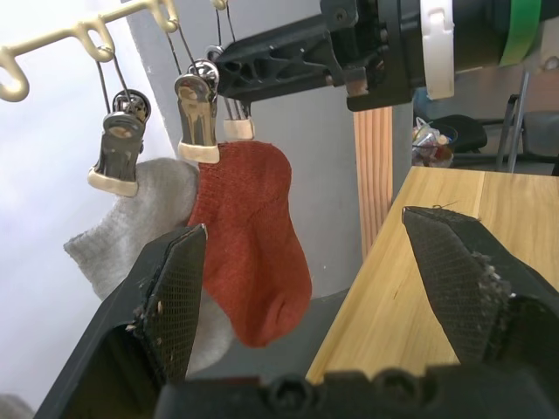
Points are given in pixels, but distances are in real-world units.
Measure pixel <112, 310> to pixel <149, 264>, straight line. approx. 13 millimetres
Measure pixel <410, 24> to pixel <93, 332>, straight line. approx. 148 millimetres
Measure pixel <367, 342> to pixel <178, 314>, straight line. approx. 250 millimetres
Range to pixel <149, 264>? approx. 75 millimetres
For this photo, is pixel <178, 314> or pixel <367, 342> closer to the camera? pixel <178, 314>
